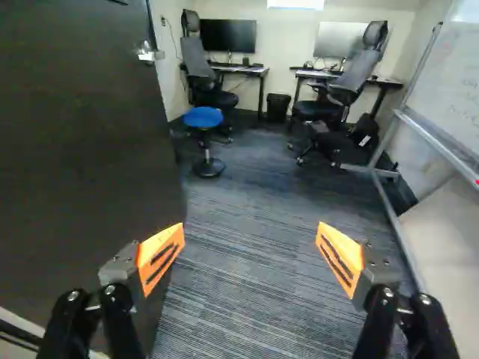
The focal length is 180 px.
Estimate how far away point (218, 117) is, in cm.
144.4
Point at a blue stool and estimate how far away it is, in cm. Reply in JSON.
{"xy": [202, 119], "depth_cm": 139.9}
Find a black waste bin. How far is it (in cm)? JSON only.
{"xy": [278, 102], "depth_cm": 277.6}
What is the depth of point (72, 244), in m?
0.393
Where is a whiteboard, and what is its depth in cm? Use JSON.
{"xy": [443, 97], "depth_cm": 100.1}
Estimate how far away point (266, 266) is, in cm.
106.5
